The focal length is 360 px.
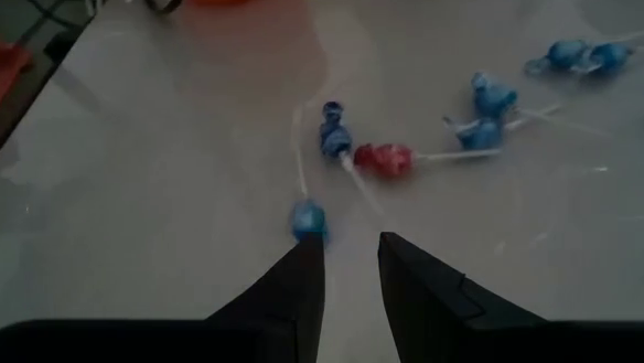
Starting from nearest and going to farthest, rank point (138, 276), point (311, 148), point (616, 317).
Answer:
point (616, 317)
point (138, 276)
point (311, 148)

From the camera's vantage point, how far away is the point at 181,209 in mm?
220

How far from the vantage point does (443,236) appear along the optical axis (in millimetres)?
187

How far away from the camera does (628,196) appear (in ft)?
0.613

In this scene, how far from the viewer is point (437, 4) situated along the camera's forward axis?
1.065 feet

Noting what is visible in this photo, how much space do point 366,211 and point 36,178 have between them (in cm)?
23.6

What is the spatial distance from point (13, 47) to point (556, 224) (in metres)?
2.805

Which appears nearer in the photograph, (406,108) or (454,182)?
(454,182)

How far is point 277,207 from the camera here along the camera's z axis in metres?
0.211

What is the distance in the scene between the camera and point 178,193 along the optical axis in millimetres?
228

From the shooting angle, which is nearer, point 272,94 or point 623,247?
point 623,247

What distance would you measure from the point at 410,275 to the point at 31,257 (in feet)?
0.783

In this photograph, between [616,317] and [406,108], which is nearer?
[616,317]

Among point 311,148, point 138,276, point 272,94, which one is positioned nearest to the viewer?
point 138,276

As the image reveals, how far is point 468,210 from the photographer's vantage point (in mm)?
194

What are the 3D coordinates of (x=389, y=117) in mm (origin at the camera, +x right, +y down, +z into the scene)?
(46, -43, 245)

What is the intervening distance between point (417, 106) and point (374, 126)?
0.034m

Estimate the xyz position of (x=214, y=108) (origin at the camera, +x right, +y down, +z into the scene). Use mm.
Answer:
(-82, -56, 275)

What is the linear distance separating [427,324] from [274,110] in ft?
0.712

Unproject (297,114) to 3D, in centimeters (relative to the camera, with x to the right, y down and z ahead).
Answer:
(-1.8, -4.8, 25.8)

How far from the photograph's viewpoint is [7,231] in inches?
8.96

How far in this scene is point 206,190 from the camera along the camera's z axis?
0.744 feet

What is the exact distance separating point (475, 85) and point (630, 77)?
10.4 centimetres
